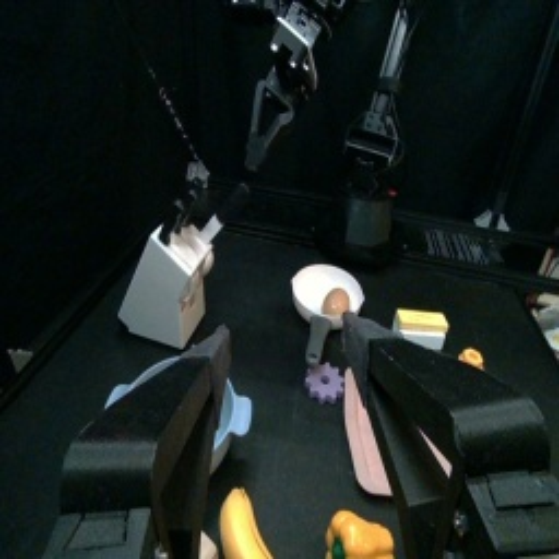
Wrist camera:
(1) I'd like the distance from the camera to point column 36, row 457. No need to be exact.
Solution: It's 39 cm away.
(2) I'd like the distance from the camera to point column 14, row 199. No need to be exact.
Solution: It's 43 cm away.
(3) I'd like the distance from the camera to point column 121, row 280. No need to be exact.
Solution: It's 63 cm away.
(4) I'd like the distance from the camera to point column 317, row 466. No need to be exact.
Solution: It's 40 cm away.
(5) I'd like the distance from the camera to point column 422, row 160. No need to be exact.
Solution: It's 90 cm away.
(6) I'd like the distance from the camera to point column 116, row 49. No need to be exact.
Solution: It's 57 cm away.
